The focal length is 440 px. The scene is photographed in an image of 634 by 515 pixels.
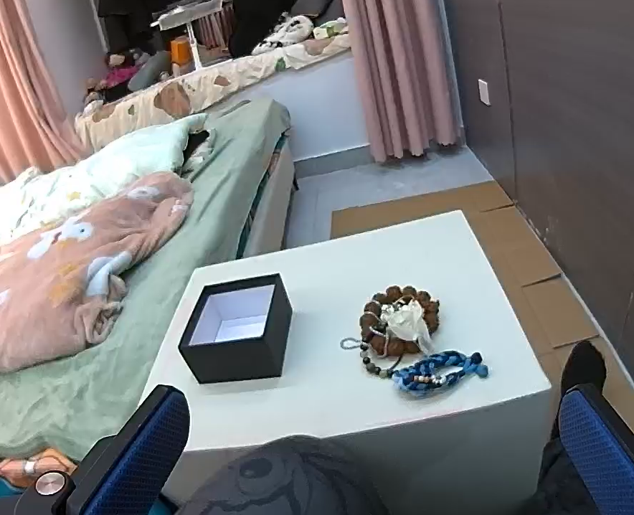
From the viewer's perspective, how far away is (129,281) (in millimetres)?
770

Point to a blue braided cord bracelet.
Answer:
(438, 371)

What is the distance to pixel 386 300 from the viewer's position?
1.624ft

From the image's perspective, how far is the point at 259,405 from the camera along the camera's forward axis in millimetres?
439

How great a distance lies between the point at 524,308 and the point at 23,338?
1.101 meters

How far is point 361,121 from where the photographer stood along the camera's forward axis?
2.043 metres

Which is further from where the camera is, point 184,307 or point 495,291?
point 184,307

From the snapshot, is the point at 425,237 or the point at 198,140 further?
the point at 198,140

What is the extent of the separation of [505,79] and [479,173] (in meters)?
0.571

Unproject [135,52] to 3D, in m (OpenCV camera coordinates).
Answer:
(-1.252, -1.360, 2.567)

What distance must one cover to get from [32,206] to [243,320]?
1.149 m

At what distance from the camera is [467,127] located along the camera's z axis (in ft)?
6.212

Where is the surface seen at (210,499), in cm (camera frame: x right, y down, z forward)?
(-8.1, 17.1, 27.7)

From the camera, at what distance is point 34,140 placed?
1997mm

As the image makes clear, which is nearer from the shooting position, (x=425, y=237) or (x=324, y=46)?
(x=425, y=237)

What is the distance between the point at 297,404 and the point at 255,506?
16.5 centimetres

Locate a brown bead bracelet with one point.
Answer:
(381, 315)

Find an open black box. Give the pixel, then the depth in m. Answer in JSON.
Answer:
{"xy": [237, 320], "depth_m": 0.574}

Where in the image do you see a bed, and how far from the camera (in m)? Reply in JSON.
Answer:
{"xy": [79, 285], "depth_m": 0.667}

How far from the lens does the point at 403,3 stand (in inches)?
63.31

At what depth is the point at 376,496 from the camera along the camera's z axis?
0.304m
